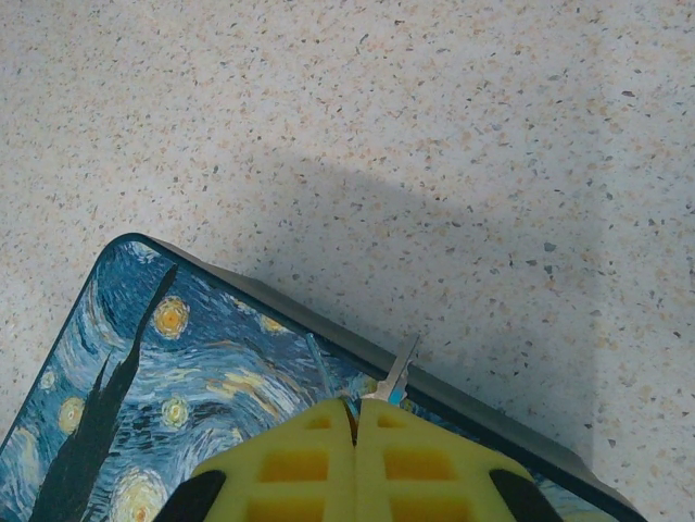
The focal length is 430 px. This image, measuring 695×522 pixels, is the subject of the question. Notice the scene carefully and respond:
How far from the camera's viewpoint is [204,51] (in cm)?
25.2

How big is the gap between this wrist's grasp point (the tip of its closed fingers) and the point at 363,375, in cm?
1.2

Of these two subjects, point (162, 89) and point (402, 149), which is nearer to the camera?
point (402, 149)

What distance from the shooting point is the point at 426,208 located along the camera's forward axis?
18.7 centimetres

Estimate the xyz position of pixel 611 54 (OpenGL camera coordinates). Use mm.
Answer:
(109, 87, -174)

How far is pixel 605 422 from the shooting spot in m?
0.15

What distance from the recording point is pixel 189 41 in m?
0.26

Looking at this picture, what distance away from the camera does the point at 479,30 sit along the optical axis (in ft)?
0.64

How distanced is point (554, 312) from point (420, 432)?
0.357 feet

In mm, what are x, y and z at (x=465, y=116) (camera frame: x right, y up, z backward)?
(52, 66, -189)

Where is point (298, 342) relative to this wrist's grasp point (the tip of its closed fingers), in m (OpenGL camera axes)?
(-0.014, 0.015, -0.015)

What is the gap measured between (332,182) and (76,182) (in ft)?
0.58

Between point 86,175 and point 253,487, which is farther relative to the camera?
point 86,175

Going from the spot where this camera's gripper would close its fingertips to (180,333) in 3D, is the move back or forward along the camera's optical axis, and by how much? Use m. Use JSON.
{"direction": "forward", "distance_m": 0.028}

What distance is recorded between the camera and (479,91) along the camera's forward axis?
0.622ft

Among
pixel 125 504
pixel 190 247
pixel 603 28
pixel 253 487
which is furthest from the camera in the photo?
pixel 190 247

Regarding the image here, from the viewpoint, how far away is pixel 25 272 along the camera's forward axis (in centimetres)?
26.5

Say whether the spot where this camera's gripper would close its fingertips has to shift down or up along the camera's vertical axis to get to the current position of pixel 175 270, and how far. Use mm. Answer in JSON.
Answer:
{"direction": "up", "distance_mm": 33}

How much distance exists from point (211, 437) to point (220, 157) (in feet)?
0.54

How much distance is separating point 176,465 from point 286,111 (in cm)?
17.5

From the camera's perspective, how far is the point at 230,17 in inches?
9.88

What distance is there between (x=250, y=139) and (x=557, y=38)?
0.503 ft

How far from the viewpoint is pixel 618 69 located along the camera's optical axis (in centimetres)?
17.2

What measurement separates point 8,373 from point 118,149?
0.15 m

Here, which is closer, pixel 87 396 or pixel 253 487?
pixel 253 487

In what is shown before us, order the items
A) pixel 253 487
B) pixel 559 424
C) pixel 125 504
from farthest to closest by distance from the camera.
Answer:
pixel 559 424 → pixel 125 504 → pixel 253 487

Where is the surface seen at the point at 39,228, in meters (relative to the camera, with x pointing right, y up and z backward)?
(-0.198, 0.023, -0.269)
